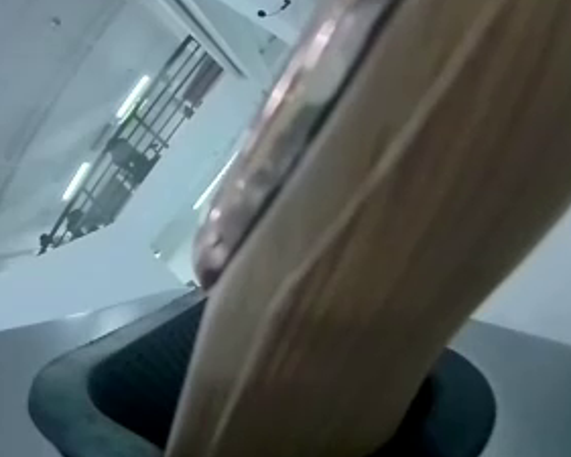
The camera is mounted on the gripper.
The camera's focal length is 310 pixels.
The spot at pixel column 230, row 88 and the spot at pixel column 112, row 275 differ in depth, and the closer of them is the spot at pixel column 112, row 275.
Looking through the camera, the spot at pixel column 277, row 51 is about 3.29 meters away.
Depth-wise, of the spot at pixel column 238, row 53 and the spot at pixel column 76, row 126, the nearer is the spot at pixel column 238, row 53.
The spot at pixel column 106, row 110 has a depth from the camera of 3.72 meters.
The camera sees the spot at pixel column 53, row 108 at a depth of 3.72 meters.
